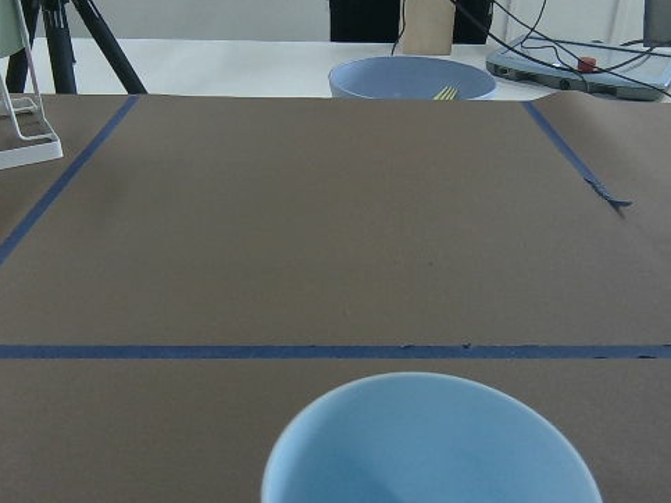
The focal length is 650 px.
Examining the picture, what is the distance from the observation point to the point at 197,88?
1020 millimetres

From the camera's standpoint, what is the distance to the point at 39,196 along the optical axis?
1.514ft

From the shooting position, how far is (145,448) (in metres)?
0.268

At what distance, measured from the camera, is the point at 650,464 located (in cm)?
26.2

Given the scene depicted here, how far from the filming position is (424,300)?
1.175 ft

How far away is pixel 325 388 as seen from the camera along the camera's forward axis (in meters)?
0.298

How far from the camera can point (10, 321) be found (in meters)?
0.338

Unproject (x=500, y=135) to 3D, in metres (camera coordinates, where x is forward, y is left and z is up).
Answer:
(0.577, -0.149, 0.105)

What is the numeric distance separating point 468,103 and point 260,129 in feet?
0.716

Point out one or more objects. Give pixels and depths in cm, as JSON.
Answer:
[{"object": "cup", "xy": [432, 481], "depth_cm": 18.5}]

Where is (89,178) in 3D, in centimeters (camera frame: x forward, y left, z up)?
(48.7, 18.4, 5.5)

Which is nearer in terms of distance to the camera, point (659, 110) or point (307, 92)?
point (659, 110)

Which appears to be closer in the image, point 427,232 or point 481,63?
point 427,232

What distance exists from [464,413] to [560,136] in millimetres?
458

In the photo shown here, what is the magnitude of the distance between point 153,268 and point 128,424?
12.3 cm

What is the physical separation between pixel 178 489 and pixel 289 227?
0.690 feet

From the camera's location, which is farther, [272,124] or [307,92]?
[307,92]

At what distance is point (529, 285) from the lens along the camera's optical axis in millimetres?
373
